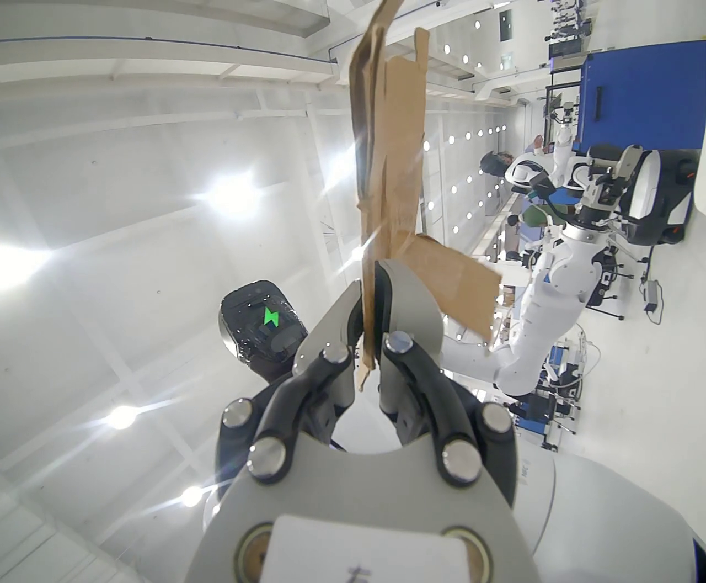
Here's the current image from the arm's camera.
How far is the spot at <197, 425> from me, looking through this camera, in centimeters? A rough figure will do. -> 378
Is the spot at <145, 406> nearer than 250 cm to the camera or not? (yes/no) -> No.
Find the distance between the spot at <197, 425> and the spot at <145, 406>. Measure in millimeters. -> 820
